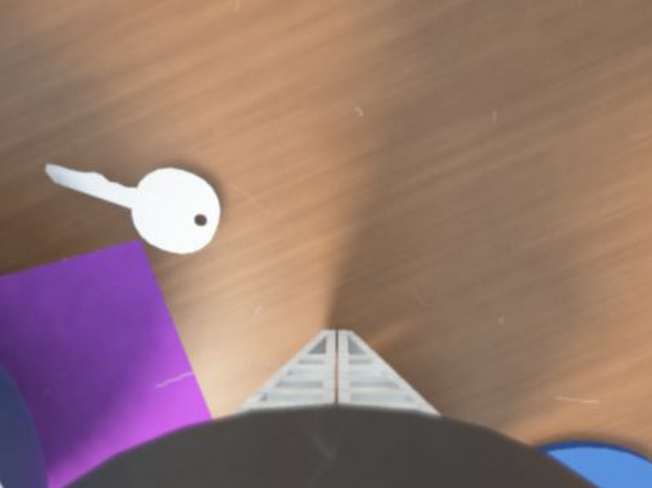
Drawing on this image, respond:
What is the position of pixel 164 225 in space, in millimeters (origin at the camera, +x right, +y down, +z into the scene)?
(-45, -5, 143)

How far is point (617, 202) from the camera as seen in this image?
0.149 metres

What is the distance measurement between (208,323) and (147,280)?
0.022 m

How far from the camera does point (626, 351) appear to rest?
0.531 feet

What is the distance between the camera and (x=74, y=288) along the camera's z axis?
150 millimetres

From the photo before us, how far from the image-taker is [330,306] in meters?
0.154

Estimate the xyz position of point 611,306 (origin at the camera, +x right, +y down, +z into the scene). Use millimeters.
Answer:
(92, 20, 157)

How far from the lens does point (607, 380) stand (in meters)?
0.164

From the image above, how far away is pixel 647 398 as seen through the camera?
167mm

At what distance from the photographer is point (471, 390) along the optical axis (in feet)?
0.537

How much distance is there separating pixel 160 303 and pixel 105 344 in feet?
0.072

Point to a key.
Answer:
[156,203]

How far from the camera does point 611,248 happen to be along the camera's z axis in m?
0.152
